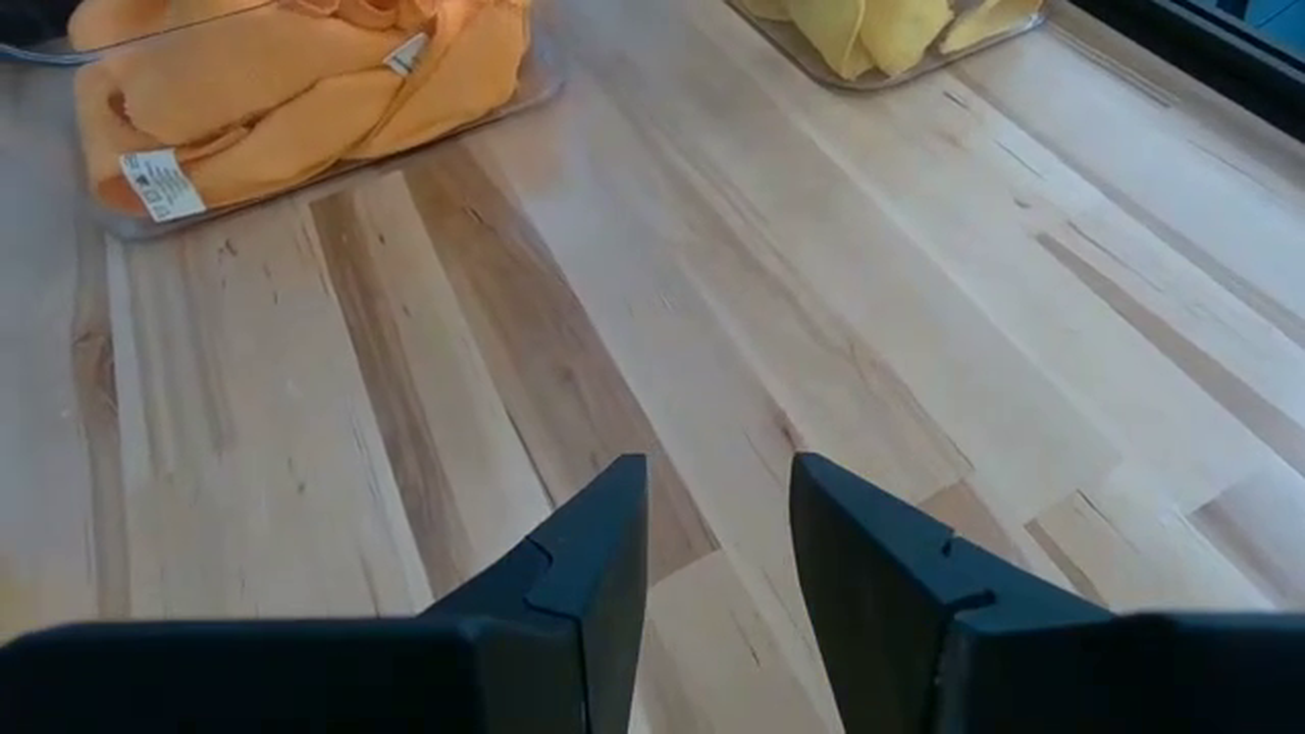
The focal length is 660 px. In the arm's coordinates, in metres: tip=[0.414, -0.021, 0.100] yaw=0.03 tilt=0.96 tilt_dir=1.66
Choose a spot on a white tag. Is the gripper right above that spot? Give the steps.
White tag: at (151, 170)
Spot straight below the gripper: (730, 633)
Offset right in the image ≈ -0.233 m
Offset up in the image ≈ 0.174 m
Image right, in the arm's axes = (cos(yaw), sin(yaw)) = (cos(0.03), sin(0.03)) = (1.000, 0.030)
Image up, in the arm's axes = (-sin(yaw), cos(yaw)) = (-0.030, 1.000)
Move = offset right × image right + offset up × image up = -0.233 × (1.000, 0.030) + 0.174 × (-0.030, 1.000) = (-0.238, 0.167) m
Goal = tip + move = (0.414, -0.021) + (-0.238, 0.167) = (0.176, 0.146) m
Distance to move = √((-0.238)² + 0.167²) = 0.291 m
Lined up (within 0.02 m)? 0.291 ≥ 0.02, so no
